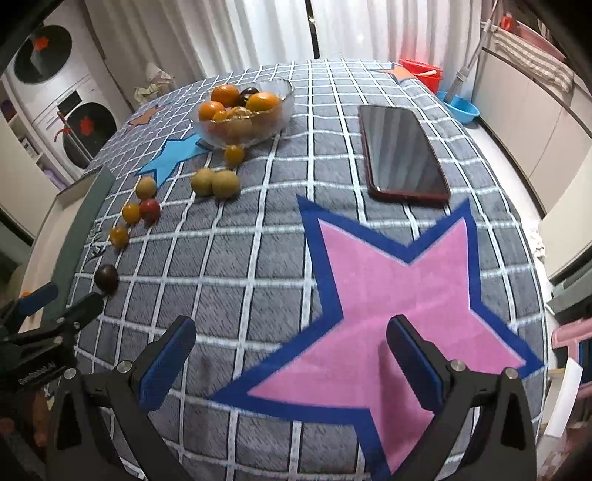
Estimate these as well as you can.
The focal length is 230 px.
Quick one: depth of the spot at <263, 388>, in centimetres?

11.7cm.

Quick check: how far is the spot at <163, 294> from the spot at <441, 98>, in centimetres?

187.7cm.

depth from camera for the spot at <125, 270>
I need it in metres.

0.178m.

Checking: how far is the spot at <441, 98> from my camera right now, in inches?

42.3in.

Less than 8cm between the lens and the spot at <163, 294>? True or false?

False.

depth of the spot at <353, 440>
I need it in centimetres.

9.3cm.

